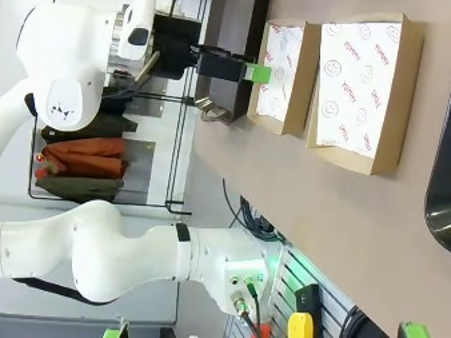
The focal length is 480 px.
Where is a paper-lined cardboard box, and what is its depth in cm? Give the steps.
Position in the image: (288, 54)
Opposite edges: (274, 132), (297, 20)
Apparent span = sqrt((297 - 274)^2 + (132 - 20)^2) = 114 px
Actual span ≈ 15.0 cm
Depth = focal length * actual span / apparent span = 480 * 15.0 / 114 = 63.2 cm
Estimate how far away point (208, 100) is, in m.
0.972
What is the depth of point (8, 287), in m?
4.071
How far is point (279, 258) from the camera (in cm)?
94.3
